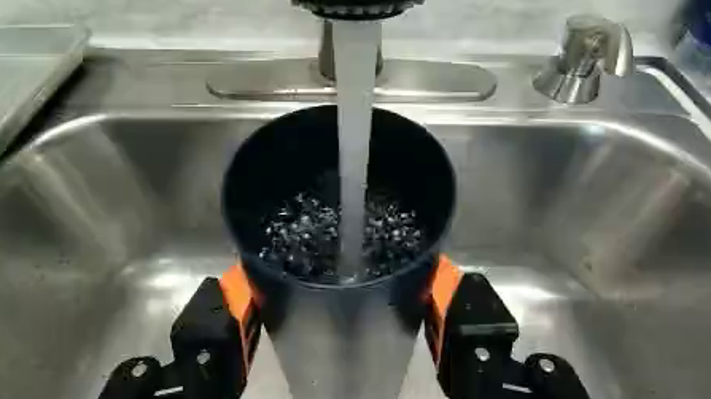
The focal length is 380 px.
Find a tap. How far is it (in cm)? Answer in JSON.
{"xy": [598, 45], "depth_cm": 28.5}
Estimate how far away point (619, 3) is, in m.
0.362
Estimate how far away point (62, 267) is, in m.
0.331
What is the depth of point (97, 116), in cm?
32.8
